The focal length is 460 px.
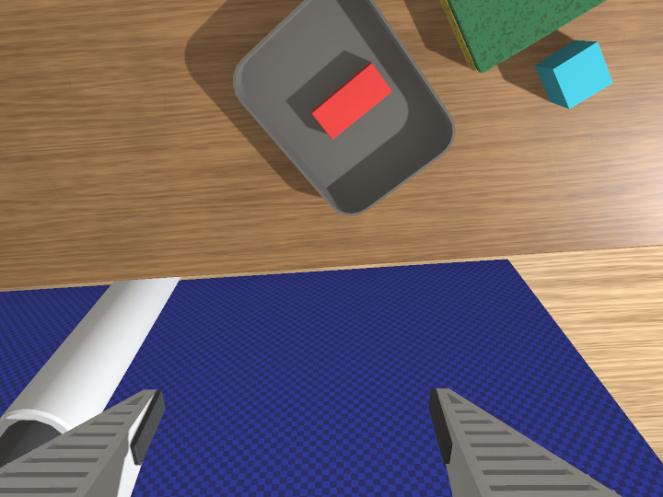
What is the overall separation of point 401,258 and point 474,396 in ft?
1.38

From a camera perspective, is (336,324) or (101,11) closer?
(101,11)

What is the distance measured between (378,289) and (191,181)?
71.3 centimetres

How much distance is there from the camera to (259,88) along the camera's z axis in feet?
1.17

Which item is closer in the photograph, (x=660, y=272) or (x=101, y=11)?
(x=101, y=11)

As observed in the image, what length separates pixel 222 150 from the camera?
38.0 cm

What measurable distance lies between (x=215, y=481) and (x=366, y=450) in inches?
8.48

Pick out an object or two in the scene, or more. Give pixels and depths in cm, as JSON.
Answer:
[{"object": "block", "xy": [351, 100], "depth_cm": 34.6}, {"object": "tray", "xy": [320, 70], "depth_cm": 35.0}]

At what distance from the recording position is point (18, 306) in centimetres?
110.0

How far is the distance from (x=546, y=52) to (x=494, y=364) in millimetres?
587

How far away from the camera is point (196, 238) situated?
41.6 centimetres

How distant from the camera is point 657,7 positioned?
13.19 inches

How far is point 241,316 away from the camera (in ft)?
3.26

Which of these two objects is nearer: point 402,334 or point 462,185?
point 462,185

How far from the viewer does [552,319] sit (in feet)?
2.96

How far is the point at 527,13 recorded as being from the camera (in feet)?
1.02

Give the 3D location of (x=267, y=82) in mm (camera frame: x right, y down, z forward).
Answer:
(-50, -129, 354)

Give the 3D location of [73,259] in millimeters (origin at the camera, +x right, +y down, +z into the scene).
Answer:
(-241, 10, 425)
